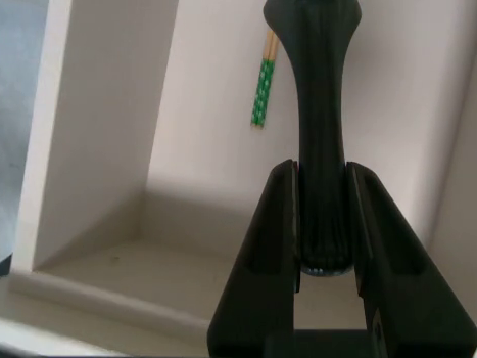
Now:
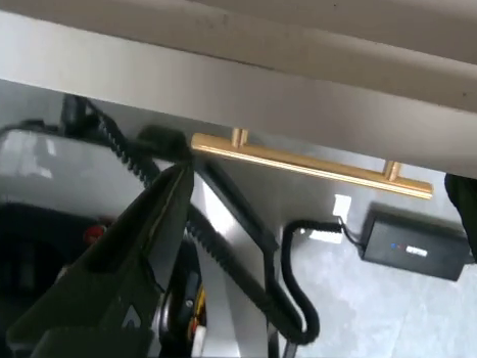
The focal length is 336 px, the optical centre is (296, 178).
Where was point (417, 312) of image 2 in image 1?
out of view
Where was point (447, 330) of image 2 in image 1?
out of view
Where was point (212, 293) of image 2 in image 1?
out of view
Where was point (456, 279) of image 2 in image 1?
out of view
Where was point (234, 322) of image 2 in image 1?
out of view
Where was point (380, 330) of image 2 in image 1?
out of view
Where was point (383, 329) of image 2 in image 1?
out of view
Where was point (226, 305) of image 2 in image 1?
out of view
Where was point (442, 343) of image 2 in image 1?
out of view
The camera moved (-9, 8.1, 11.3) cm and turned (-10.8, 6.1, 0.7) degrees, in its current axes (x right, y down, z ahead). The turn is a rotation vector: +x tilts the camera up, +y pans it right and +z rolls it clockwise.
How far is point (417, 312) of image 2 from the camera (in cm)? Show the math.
Match in image 1: out of view, so can't triangulate
Estimated depth ≈ 76.3 cm
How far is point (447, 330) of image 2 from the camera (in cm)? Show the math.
Match in image 1: out of view, so can't triangulate
Estimated depth ≈ 77.4 cm
